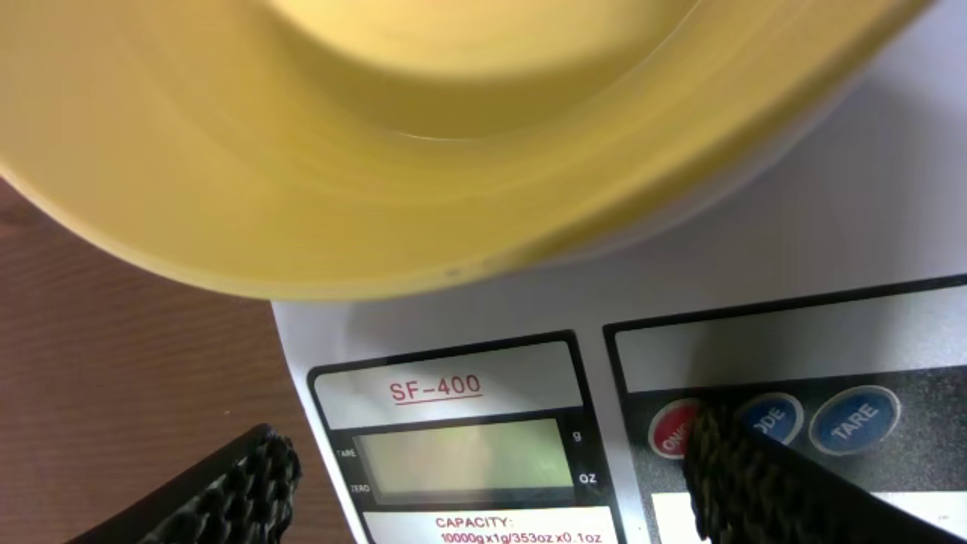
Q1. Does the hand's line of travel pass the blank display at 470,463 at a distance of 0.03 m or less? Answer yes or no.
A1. yes

